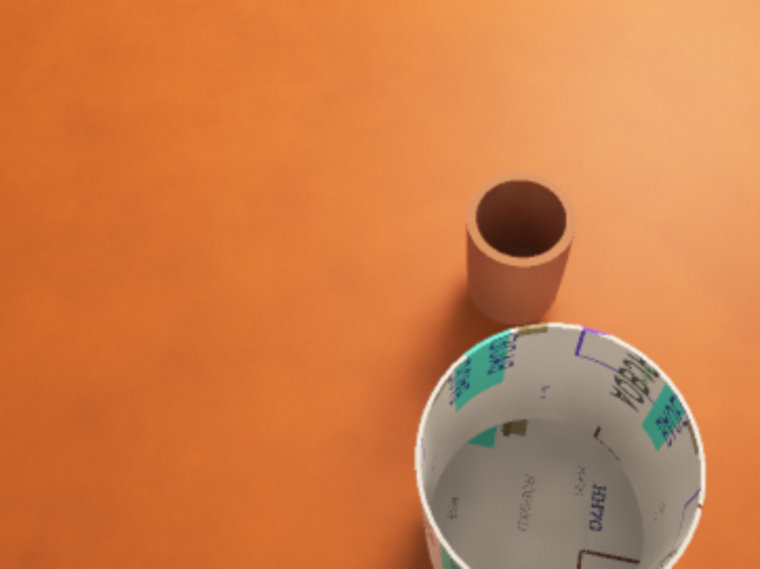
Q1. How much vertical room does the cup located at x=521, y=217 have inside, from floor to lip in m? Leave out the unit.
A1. 0.06

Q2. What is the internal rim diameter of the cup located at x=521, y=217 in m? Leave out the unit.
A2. 0.04

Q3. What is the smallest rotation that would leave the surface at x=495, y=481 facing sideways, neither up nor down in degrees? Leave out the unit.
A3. 90

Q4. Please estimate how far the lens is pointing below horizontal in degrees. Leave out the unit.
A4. 63

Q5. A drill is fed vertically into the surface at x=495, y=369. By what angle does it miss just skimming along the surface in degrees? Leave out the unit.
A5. 0

